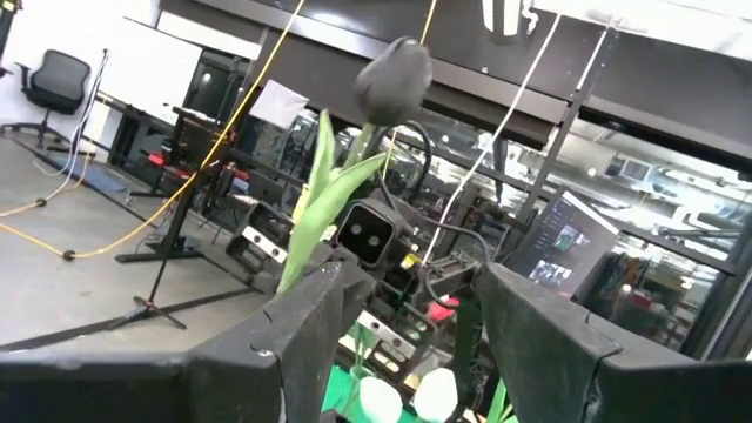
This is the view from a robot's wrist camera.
Question: Tell me the horizontal and vertical moves to align the end effector with the near-black tulip. (Unit: centimeters) Tell me briefly.
Answer: 0.4 cm to the left and 5.3 cm up, roughly.

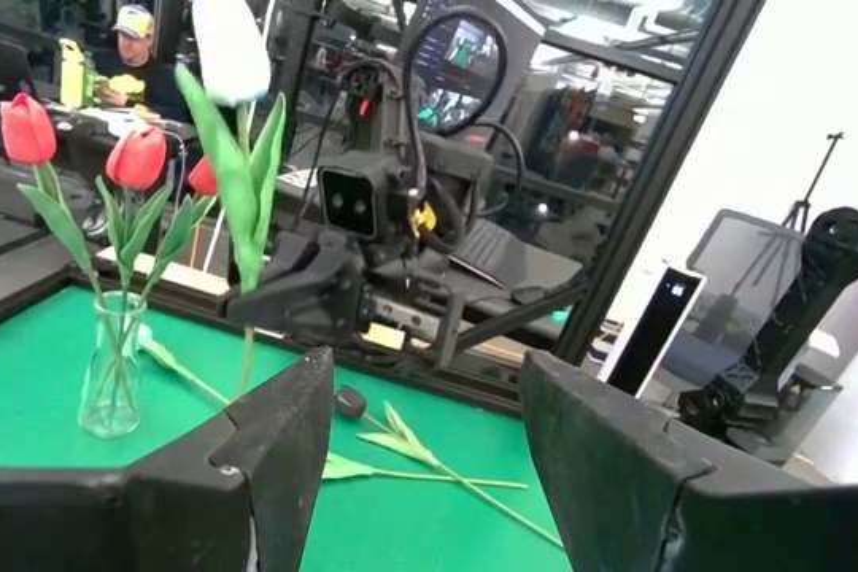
Question: Tell me the horizontal and vertical moves to align the end effector with the red tulip at (27, 129). (Unit: centimeters) Tell me briefly.
Answer: 25.0 cm to the left and 4.0 cm up, roughly.

